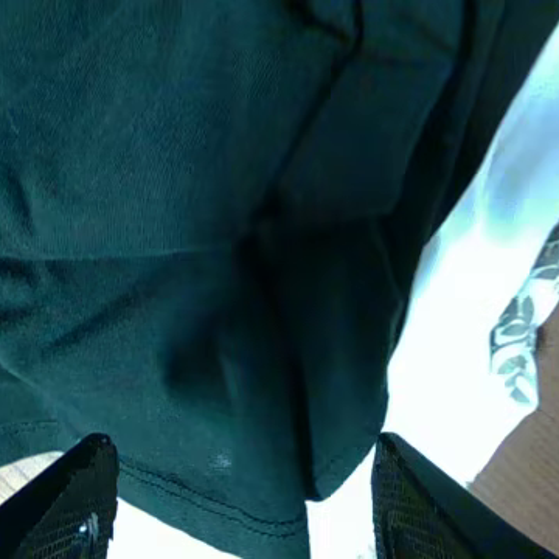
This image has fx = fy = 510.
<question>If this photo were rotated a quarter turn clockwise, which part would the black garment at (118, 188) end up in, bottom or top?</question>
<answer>Top.</answer>
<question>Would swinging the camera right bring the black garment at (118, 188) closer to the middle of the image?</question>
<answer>No.</answer>
